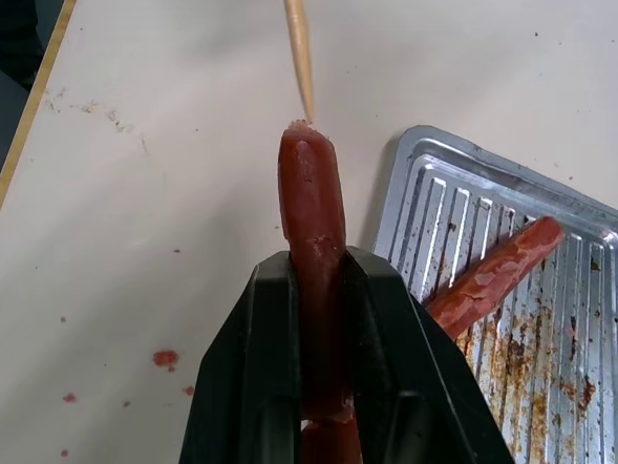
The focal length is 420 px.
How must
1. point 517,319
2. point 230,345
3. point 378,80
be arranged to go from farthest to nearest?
point 378,80 > point 517,319 > point 230,345

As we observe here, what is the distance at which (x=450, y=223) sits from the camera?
0.664 feet

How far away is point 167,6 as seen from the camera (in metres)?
0.23

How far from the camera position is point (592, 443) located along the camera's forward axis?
0.586ft

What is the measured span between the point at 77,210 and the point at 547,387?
0.22 metres

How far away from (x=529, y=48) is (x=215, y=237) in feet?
0.76

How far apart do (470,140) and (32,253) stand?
8.72 inches

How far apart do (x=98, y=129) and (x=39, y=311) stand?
8.8cm

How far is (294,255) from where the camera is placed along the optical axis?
0.283 feet

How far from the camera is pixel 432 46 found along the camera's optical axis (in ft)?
0.82

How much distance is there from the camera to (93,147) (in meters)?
0.19

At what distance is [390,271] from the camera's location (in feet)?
0.26

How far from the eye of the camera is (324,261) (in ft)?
0.28

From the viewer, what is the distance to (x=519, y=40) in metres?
0.27

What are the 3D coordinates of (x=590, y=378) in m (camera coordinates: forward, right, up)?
(0.189, 0.126, -0.066)

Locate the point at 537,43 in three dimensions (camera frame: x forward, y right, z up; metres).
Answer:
(0.269, 0.148, 0.122)

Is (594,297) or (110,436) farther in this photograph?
(594,297)

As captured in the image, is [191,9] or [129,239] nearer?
[129,239]

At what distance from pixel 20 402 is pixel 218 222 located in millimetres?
102

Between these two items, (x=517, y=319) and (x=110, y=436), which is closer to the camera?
(x=110, y=436)

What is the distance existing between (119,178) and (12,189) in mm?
44

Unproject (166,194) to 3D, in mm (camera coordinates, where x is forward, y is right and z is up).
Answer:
(190, -66, 17)

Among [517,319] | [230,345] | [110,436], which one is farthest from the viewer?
[517,319]
